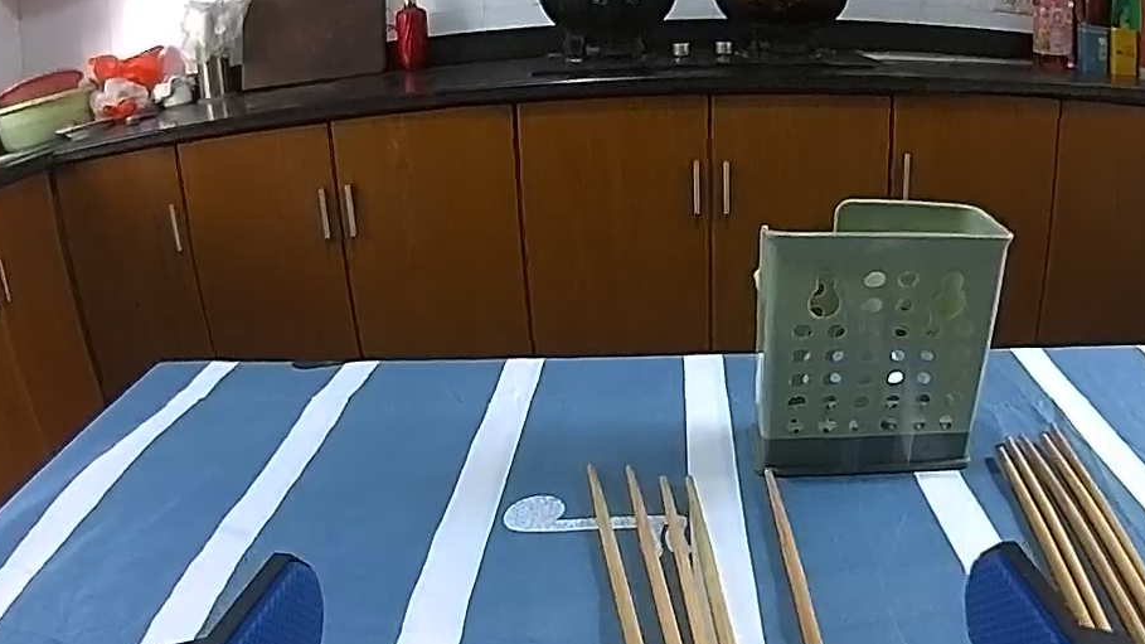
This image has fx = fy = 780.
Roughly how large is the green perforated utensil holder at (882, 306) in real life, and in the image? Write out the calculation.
True size ~ 15.3 cm
Edges: (884, 201), (884, 470)
Size in pixels = 470 - 201 = 269 px
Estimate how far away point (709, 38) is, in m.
1.76
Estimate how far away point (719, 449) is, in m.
0.46
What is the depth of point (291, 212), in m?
1.47
